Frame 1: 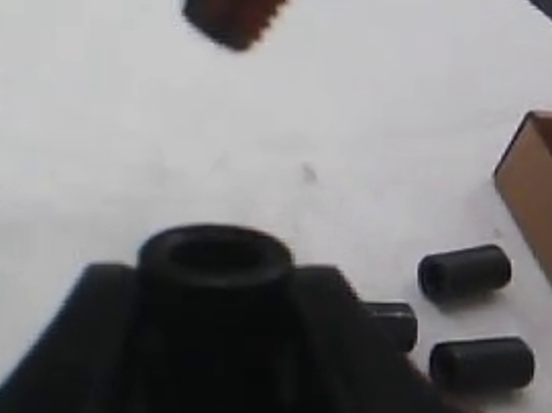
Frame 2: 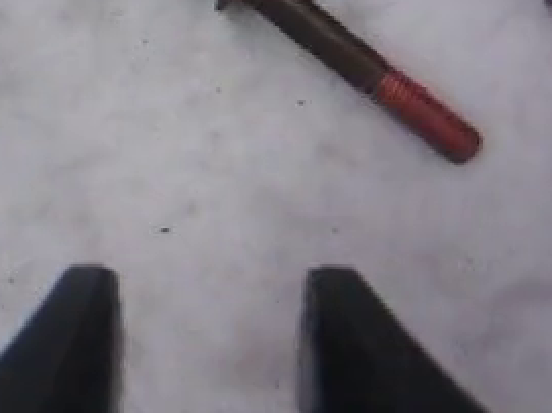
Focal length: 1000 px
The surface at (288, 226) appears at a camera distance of 23 centimeters.
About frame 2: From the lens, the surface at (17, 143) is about 22 centimeters away.
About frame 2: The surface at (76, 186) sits 22 centimeters from the camera.
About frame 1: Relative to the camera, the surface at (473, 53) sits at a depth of 56 centimeters.
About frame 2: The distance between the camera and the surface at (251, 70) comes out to 22 centimeters.
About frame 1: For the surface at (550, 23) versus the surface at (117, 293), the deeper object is the surface at (550, 23).
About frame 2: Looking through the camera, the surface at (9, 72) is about 22 centimeters away.
